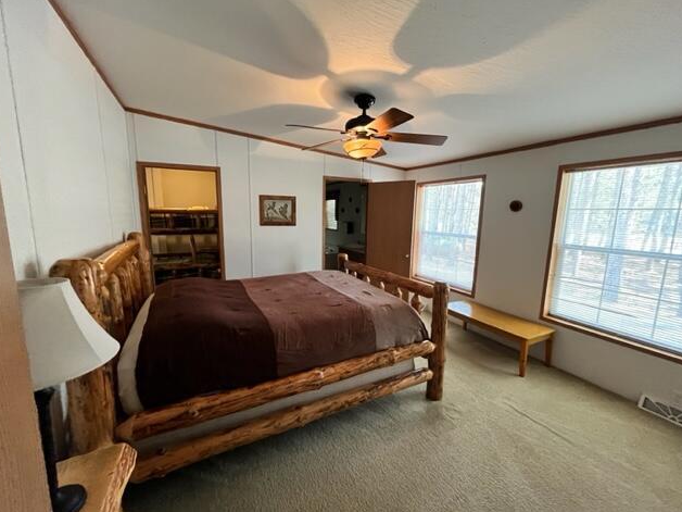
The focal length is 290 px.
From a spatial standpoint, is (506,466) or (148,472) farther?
(506,466)

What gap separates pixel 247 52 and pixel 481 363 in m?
3.47

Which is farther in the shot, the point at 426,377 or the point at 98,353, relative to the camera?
the point at 426,377

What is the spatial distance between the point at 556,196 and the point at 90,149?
13.1 feet

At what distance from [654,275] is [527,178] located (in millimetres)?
1404

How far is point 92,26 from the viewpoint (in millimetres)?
1633

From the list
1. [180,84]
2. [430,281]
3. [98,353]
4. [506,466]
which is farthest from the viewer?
[430,281]

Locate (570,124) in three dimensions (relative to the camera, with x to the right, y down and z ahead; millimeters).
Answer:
(2029, -1161, 2519)

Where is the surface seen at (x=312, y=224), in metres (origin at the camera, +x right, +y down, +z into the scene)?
(-0.44, -0.48, 4.32)

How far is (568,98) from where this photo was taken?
6.75ft

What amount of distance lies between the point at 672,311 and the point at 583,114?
1.73 metres

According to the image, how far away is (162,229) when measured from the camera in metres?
3.73

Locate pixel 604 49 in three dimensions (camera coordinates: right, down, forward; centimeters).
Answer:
(139, -109, 150)

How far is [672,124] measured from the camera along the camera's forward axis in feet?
7.23

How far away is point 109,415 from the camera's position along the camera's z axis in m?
1.27

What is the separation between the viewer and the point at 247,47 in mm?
1755

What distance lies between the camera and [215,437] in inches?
65.1

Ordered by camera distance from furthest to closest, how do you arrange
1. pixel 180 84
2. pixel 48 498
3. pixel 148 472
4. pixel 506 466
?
pixel 180 84
pixel 506 466
pixel 148 472
pixel 48 498

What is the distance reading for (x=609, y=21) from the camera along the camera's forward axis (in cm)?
131

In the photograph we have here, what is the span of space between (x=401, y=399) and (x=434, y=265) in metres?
2.57

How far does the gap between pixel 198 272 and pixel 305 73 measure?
10.3 feet

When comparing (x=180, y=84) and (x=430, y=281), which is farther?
(x=430, y=281)

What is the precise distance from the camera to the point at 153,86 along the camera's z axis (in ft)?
7.87
